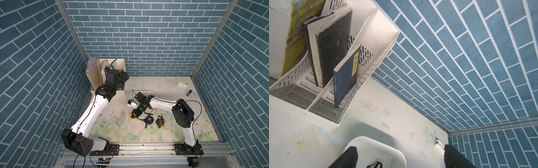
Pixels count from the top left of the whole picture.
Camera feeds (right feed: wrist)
Give me the depth of the point at (360, 119). 16.3 inches
Figure out whether the cream file organizer at (367, 41) or the point at (298, 52) is nearer the camera. the point at (298, 52)
Order the point at (411, 89) and the point at (435, 120) by distance to the camera: which is closest? the point at (411, 89)
How far back from the lens is the point at (289, 2)? 5.8 inches
Depth reading at the point at (443, 0)? 12.4 inches
Guess how far the point at (341, 84) is from the lens. 11.9 inches
how far the cream file organizer at (367, 41) from the point at (360, 119) 11.2 inches
